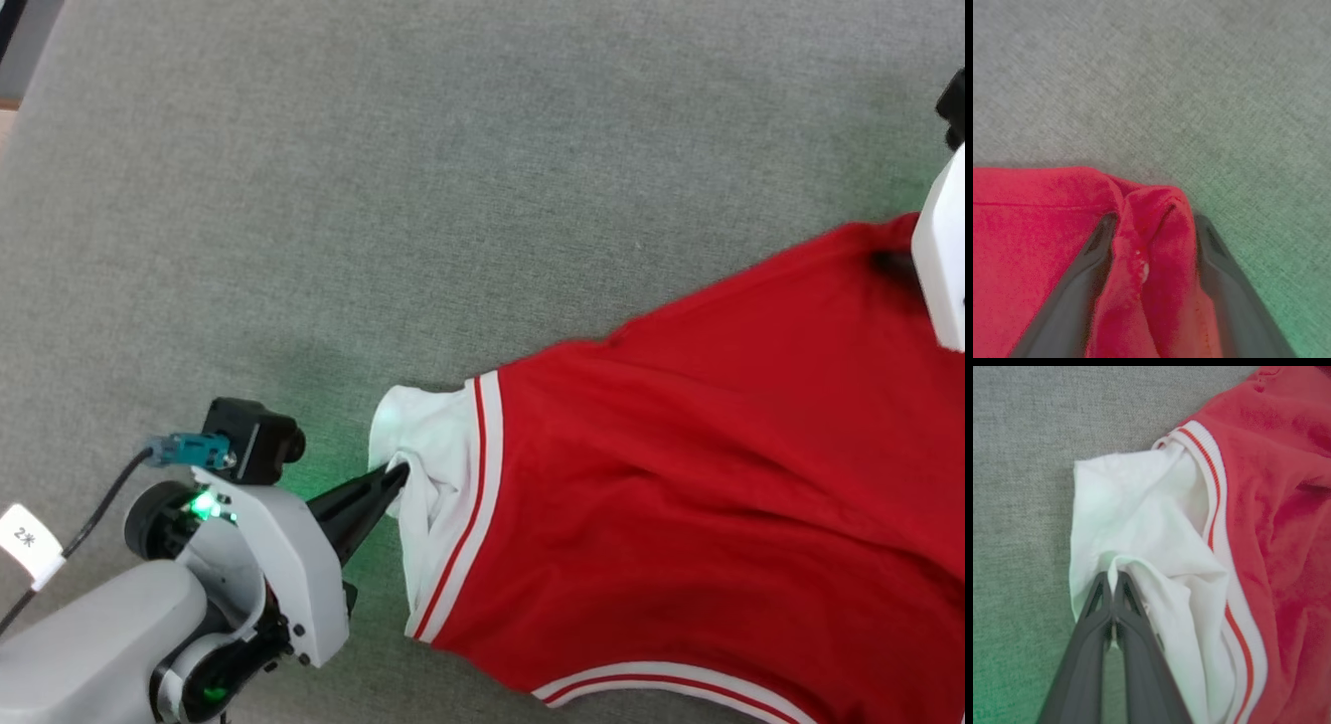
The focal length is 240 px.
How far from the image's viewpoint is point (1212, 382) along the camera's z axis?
15.5cm

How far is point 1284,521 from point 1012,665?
6.32 inches

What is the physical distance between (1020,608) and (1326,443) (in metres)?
0.207

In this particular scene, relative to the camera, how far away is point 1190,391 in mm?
147

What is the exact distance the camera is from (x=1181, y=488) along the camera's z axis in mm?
114

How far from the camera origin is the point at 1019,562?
0.312ft

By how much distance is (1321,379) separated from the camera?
18.9cm

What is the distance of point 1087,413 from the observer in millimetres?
118

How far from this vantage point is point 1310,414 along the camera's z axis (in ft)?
0.523

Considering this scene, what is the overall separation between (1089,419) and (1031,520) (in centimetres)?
6.0

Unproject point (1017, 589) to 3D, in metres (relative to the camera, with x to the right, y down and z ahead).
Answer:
(-0.055, 0.018, 0.094)

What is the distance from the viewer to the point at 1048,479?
0.105 meters

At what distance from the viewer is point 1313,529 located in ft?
0.518

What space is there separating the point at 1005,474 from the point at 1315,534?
0.176 metres

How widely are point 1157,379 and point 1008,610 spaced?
0.478ft

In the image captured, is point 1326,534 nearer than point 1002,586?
No

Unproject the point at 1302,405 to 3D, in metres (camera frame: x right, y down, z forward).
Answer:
(0.092, -0.086, 0.157)

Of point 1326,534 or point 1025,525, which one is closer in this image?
point 1025,525

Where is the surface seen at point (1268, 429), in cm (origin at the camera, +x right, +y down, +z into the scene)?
(7.0, -7.0, 15.4)

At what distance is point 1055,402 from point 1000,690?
0.132 meters

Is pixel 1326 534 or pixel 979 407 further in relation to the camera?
pixel 1326 534
